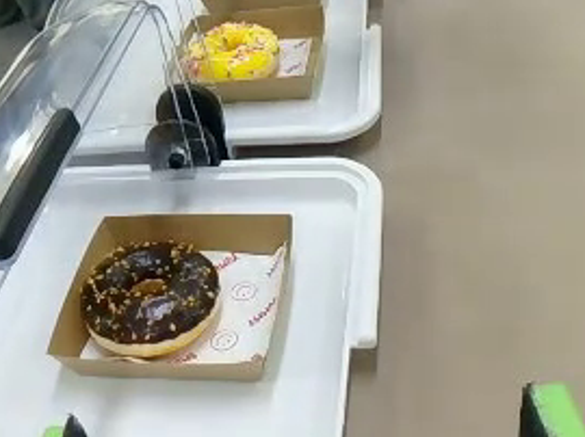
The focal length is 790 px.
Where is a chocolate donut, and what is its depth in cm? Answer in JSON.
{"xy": [152, 299], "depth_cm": 50.7}
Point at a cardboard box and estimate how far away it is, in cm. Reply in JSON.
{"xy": [248, 234], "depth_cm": 55.3}
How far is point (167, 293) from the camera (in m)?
0.511
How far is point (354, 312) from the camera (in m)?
0.475
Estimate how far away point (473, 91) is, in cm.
68.2
